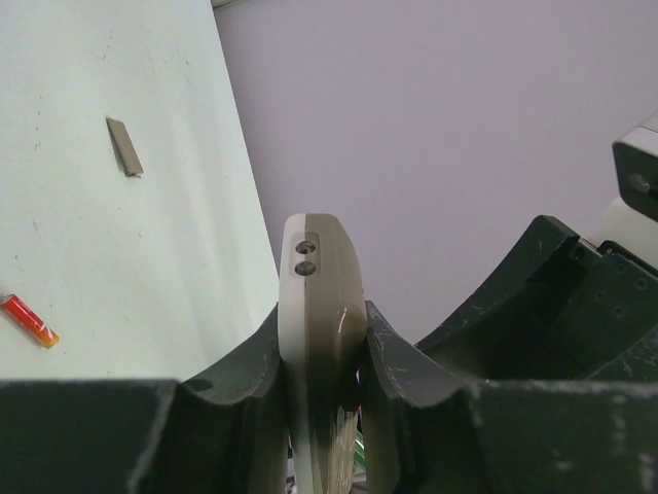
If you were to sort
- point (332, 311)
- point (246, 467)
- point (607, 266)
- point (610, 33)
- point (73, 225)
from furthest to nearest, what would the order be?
point (610, 33), point (73, 225), point (607, 266), point (332, 311), point (246, 467)

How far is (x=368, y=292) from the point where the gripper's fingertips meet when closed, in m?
0.678

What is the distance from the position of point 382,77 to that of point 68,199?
0.621 meters

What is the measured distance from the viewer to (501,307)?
0.635ft

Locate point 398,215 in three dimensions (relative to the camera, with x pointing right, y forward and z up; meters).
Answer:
(0.130, 0.794, 0.068)

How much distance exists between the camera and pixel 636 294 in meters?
0.168

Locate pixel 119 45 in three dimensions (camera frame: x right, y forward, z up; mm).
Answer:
(-232, 434, 223)

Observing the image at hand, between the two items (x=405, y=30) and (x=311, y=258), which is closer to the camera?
(x=311, y=258)

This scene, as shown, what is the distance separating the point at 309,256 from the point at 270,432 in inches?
1.71

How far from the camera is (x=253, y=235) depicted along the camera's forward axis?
2.295 feet

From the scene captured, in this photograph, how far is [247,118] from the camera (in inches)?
32.53

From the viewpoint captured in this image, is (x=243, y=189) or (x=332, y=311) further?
(x=243, y=189)

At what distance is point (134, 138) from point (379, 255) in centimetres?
50.8

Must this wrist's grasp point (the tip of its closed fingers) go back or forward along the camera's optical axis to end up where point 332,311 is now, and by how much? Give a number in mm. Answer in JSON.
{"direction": "back", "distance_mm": 57}

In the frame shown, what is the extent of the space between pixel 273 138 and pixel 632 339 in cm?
74.7

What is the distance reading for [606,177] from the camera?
0.717m

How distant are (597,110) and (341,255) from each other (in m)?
0.805

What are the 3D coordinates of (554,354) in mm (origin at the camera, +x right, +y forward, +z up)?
(109, 196, -51)

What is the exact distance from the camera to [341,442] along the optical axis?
11.1 cm

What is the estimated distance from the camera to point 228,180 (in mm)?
646

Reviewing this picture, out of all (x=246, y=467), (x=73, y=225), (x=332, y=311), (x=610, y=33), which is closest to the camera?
(x=246, y=467)

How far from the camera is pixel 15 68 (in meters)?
0.297

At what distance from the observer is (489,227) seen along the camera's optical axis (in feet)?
2.508

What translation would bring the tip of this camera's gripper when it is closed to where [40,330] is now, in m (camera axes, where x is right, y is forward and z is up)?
(-0.190, 0.112, -0.035)

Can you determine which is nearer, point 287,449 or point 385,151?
point 287,449

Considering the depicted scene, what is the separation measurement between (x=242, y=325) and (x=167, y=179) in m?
0.229

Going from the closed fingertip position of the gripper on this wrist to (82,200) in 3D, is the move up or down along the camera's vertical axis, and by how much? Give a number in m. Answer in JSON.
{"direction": "up", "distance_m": 0.059}
